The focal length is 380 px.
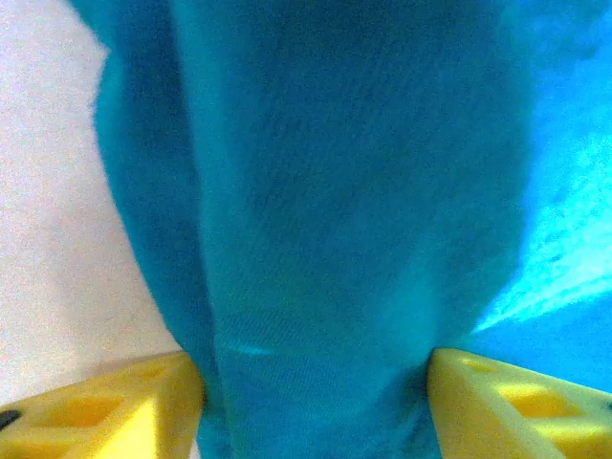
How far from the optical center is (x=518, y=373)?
0.246ft

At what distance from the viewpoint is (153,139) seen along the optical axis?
0.227 ft

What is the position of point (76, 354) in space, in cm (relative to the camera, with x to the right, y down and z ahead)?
(-5.0, 2.7, 8.0)

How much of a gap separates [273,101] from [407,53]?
1.09 inches

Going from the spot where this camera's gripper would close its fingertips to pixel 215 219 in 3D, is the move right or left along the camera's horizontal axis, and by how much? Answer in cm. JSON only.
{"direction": "left", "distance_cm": 1.9}

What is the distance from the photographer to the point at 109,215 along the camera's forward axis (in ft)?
0.234

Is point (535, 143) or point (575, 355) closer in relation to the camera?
point (535, 143)

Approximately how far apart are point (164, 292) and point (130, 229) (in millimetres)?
16

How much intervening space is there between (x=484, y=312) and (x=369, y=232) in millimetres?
43

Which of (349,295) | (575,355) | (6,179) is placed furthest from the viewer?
(575,355)

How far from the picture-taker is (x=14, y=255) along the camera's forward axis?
0.070 metres

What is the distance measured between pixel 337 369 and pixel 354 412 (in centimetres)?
1.7

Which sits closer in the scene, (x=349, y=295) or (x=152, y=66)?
(x=152, y=66)

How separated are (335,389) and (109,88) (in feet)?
0.269

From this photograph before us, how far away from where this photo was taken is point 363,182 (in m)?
0.078

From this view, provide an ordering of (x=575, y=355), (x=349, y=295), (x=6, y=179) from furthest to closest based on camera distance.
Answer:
(x=575, y=355) → (x=349, y=295) → (x=6, y=179)

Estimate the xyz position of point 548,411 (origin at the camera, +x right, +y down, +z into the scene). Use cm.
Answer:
(4.5, 3.4, 7.0)

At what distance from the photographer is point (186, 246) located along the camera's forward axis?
0.078m

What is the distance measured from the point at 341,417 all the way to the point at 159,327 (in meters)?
0.053

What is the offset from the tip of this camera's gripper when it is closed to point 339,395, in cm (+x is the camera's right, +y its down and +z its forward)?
(0.7, 0.7, 0.1)

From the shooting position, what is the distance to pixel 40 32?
5.8cm

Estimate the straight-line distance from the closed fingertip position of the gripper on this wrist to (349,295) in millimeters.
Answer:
23

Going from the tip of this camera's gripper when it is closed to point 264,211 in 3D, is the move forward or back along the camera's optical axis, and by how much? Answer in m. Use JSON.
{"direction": "back", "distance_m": 0.019}

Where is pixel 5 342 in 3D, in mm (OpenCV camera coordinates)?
(-61, 23, 75)

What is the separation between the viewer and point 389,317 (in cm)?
9.0

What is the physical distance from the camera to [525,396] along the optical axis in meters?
0.071

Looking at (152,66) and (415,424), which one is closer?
(152,66)
